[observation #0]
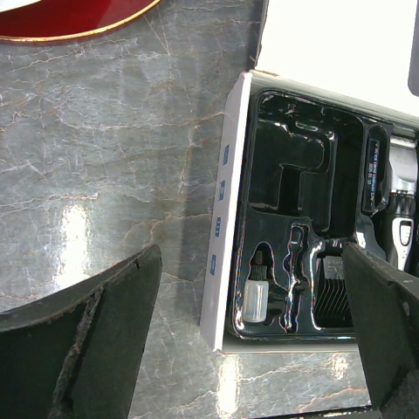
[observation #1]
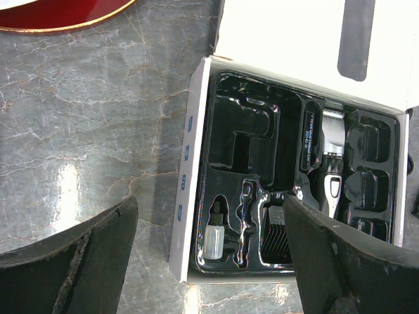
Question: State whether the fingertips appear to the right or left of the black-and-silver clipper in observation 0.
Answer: left

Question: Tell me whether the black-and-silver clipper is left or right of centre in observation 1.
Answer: right

